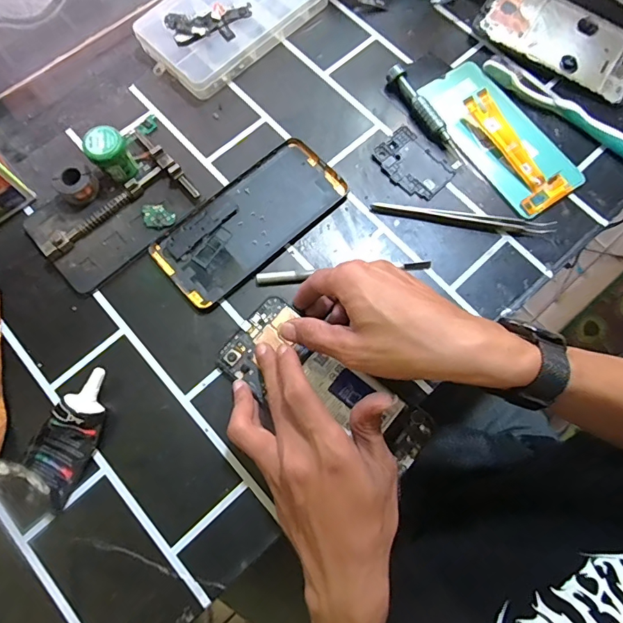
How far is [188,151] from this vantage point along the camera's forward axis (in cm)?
40.0

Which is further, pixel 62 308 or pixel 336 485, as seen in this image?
pixel 62 308

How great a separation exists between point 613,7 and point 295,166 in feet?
1.21

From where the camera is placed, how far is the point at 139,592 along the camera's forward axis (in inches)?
11.76

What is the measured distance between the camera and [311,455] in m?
0.27

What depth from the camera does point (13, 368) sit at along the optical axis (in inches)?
13.56

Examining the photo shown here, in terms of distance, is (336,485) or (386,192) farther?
(386,192)

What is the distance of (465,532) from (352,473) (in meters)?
0.18

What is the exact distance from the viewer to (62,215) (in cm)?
37.3

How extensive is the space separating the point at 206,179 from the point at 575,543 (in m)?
0.42

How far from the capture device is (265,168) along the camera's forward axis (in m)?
0.39

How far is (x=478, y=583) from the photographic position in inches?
14.22

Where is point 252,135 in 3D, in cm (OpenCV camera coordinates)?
(-5.3, -15.9, 40.5)

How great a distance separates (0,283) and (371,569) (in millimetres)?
352

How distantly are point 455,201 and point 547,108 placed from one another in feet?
0.42

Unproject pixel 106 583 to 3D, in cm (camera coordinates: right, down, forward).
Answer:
(-13.8, 18.2, 30.1)

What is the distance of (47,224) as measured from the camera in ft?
1.22

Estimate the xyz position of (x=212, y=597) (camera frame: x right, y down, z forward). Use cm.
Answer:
(-6.6, 18.9, 29.7)

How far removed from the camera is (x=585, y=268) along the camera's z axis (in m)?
1.21

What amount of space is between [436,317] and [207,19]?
0.34 meters

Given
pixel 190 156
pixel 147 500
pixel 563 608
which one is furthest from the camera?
pixel 190 156

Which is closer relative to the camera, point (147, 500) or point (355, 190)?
point (147, 500)

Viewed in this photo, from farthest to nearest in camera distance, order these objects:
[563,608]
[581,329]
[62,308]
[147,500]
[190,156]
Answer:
1. [581,329]
2. [190,156]
3. [62,308]
4. [147,500]
5. [563,608]
